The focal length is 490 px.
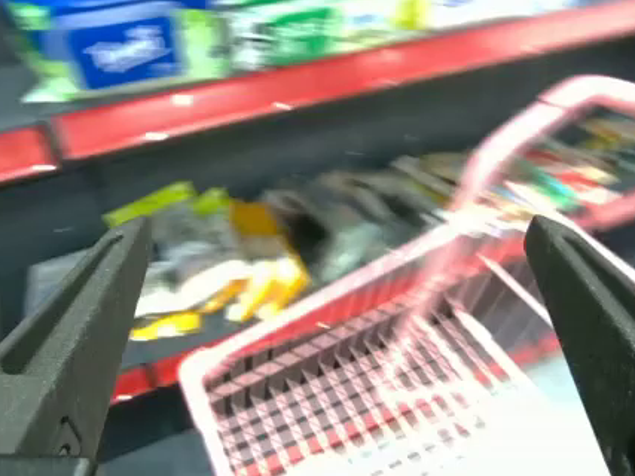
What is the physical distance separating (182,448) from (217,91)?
0.82m

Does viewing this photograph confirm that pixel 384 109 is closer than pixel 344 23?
No

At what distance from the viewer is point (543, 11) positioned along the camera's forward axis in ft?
2.07

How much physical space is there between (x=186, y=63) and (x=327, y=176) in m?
0.54

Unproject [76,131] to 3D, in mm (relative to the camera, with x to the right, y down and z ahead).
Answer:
(-235, -103, 471)

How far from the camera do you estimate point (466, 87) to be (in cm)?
101.9

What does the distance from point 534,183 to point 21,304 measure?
99.4 cm

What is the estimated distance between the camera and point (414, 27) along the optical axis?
0.57m

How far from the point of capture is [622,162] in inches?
42.32

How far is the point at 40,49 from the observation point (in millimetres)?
429

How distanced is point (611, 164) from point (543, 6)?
1.888 feet

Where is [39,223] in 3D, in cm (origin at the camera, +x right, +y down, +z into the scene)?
(-48.5, -2.4, 83.8)

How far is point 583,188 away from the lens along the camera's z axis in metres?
1.01

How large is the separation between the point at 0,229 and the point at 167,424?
0.53 m

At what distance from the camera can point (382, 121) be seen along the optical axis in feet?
3.26

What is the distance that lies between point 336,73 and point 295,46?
5.6 cm

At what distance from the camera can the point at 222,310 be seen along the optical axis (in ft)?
2.67

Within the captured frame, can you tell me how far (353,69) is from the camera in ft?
1.82

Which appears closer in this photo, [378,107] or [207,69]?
[207,69]

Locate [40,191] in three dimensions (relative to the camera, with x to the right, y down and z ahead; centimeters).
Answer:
(-45.9, -7.7, 79.9)

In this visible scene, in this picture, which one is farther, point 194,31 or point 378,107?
point 378,107
